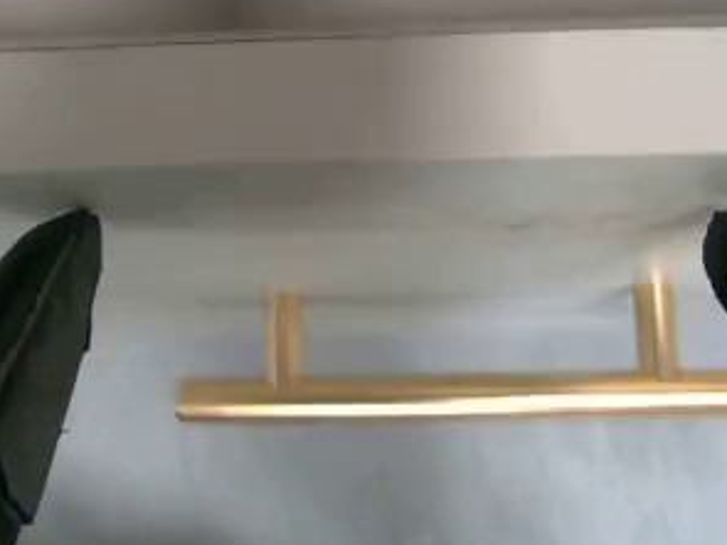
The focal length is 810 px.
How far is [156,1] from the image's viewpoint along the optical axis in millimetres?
281

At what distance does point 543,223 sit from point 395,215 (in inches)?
1.01

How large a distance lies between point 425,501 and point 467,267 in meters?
0.132

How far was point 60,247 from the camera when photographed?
0.112 metres

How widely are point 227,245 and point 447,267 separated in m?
0.045

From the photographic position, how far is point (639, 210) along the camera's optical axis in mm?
130

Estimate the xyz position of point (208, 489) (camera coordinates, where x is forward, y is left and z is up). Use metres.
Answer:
(0.274, 0.052, -0.073)

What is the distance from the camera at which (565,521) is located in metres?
0.269

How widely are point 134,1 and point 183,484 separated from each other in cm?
16.8

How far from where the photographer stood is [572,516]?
0.269m

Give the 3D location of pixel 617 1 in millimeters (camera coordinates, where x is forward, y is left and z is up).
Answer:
(275, -87, 93)

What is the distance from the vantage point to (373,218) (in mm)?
132

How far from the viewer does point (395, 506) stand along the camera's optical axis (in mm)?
273

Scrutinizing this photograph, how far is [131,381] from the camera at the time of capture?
0.277 m

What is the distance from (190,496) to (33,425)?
0.604ft

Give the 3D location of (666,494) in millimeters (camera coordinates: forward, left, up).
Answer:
(268, -100, -73)

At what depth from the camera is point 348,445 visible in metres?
0.273
